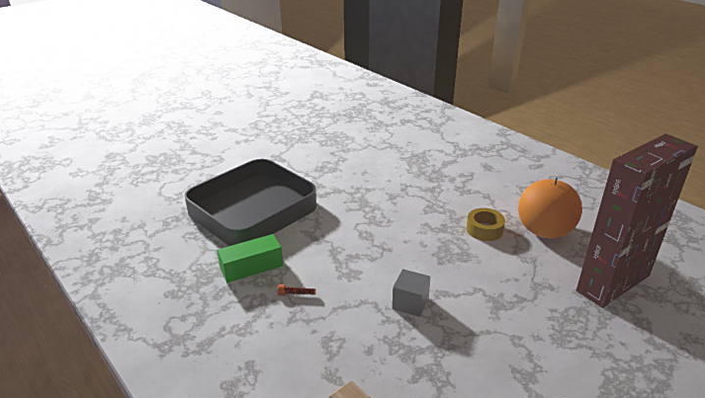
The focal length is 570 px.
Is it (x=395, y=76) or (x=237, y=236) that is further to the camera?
(x=395, y=76)

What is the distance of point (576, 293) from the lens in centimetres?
64.6

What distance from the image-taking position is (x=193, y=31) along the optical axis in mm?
1468

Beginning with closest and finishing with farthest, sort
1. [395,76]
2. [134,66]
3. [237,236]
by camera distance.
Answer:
[237,236]
[134,66]
[395,76]

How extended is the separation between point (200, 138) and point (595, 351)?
689 mm

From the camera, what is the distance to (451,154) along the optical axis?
918 millimetres

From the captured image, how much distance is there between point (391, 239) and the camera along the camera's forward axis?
0.733m

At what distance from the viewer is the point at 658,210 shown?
59.1 cm

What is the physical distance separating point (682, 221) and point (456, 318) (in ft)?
1.218

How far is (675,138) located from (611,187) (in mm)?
93

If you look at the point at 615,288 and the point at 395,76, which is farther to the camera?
the point at 395,76

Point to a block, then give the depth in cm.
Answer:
[410, 292], 60.5 cm

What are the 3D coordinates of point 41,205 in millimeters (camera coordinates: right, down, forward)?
(-438, 10, 804)

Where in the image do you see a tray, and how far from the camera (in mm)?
[250,201], 803 mm

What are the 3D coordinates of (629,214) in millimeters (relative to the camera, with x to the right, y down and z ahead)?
(271, 16, 560)

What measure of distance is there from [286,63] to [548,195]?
0.749 metres

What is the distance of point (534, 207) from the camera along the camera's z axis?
2.295 ft

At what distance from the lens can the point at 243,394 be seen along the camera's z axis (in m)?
0.536

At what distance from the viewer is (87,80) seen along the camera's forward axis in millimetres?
1194

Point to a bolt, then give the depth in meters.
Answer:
(295,290), 0.642 meters
